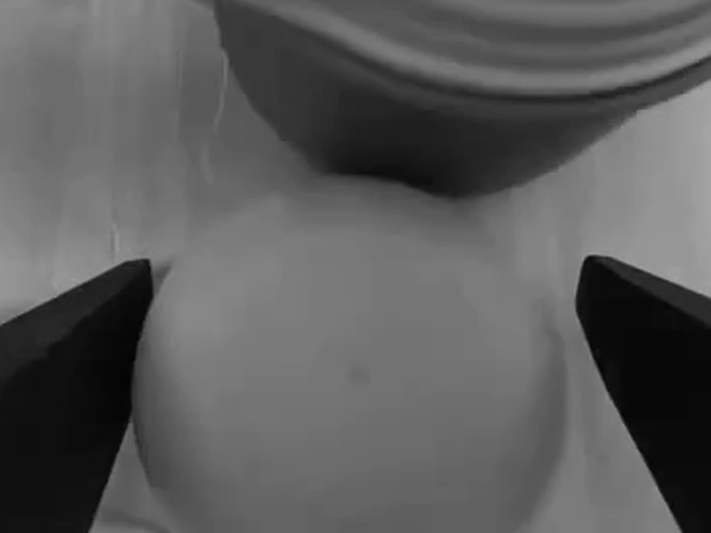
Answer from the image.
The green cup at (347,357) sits 0.03 m from the gripper's fingertips.
